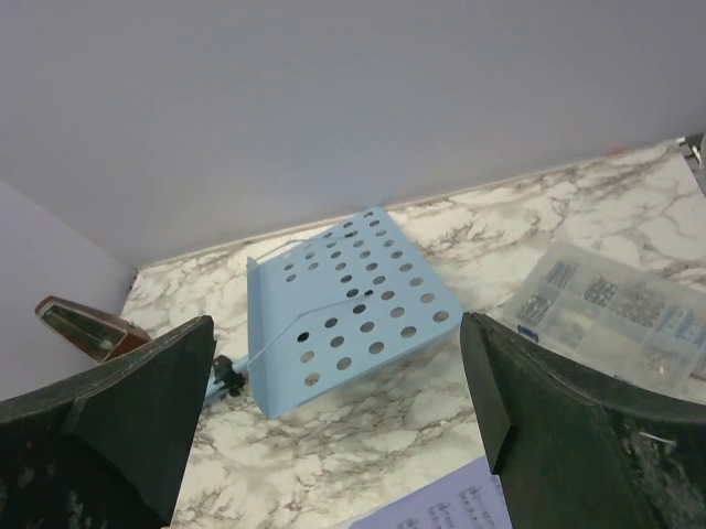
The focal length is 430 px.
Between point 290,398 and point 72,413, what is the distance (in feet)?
1.492

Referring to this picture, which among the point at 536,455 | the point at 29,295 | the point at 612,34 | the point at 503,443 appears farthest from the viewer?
the point at 29,295

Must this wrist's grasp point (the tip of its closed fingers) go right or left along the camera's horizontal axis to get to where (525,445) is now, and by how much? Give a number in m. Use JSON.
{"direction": "right", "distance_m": 0.044}

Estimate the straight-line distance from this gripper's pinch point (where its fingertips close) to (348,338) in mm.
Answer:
411

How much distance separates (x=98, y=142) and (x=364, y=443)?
0.680 m

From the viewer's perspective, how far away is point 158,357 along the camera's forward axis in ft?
0.348

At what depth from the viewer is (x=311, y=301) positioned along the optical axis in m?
0.656

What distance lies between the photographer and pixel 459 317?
50.9 centimetres

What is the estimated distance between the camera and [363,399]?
62.1 centimetres

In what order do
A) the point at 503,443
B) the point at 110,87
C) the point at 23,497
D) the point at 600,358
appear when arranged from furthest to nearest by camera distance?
the point at 110,87
the point at 600,358
the point at 503,443
the point at 23,497

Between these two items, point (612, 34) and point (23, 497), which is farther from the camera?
point (612, 34)

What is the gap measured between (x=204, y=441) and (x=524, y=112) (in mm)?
715

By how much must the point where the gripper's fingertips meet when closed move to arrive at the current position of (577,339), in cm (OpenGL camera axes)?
(26.9, -6.7, -36.3)

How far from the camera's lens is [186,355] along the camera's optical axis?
12.4 centimetres

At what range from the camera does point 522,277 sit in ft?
2.060

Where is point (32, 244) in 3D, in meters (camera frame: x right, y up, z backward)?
(-0.666, 0.048, -0.878)

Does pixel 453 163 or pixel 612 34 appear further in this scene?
pixel 453 163

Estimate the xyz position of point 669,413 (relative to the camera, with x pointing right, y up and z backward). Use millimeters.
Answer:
(45, -21, -61)

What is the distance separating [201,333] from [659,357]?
503 mm

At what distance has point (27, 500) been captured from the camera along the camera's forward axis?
6.5cm

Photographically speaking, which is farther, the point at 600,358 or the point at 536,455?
the point at 600,358

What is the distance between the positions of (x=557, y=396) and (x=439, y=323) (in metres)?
0.439

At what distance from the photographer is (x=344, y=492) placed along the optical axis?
559mm

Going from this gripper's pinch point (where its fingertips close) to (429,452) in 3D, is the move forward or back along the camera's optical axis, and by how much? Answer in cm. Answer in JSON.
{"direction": "forward", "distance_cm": 39.4}

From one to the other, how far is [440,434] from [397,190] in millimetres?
434

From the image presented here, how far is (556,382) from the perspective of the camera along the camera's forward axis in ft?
0.275

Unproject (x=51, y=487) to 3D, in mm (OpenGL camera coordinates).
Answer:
(-49, -36, -69)
